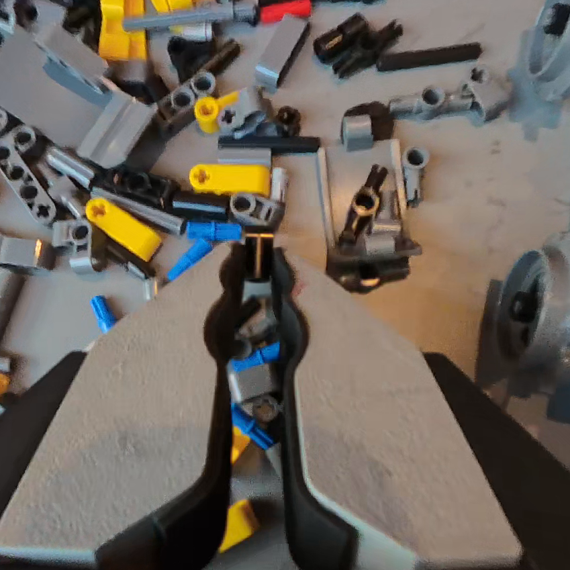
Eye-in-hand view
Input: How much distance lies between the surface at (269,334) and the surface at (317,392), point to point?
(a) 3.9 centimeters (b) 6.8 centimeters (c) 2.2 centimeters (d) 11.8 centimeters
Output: (b) 6.8 centimeters
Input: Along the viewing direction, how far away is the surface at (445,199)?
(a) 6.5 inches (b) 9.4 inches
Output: (a) 6.5 inches
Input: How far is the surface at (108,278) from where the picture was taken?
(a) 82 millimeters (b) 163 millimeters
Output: (b) 163 millimeters
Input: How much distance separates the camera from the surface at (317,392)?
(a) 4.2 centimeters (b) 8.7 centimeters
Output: (b) 8.7 centimeters
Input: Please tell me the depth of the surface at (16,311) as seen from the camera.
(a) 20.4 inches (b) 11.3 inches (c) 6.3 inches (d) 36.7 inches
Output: (c) 6.3 inches
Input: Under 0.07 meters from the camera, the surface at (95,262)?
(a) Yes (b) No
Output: (b) No
